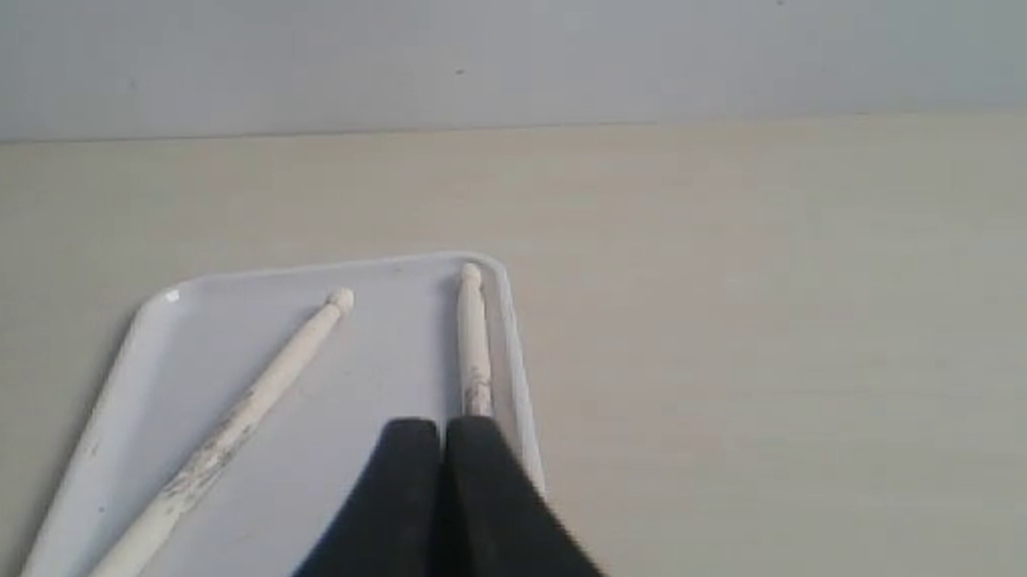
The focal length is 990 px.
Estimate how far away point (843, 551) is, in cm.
35.4
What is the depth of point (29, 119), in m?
0.76
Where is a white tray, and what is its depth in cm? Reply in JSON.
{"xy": [197, 344], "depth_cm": 50.2}
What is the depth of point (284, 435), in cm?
43.5
